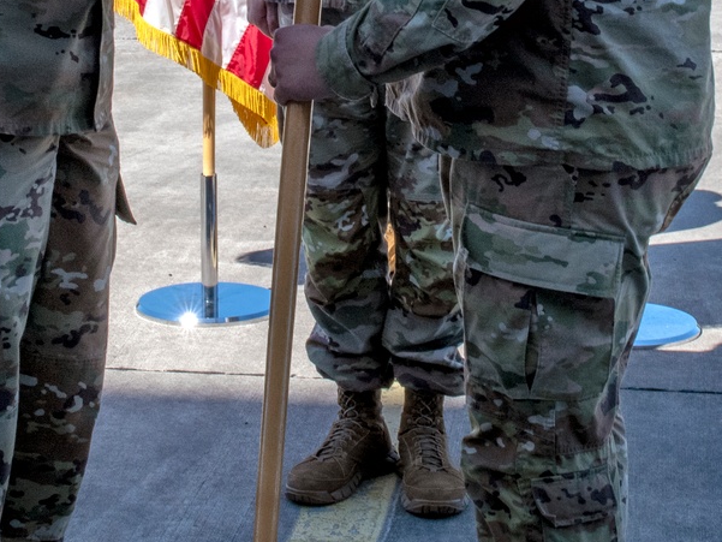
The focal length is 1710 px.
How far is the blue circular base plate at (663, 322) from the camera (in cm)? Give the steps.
Edge pixels: (638, 330), (701, 329)
Physical size ≈ 17.7 cm
Size in pixels = √((701 − 638)² + (330 − 329)²) = 63 px
Distance = focal length × physical size ÷ size in pixels = 1710 × 17.7 ÷ 63 = 480.4 cm
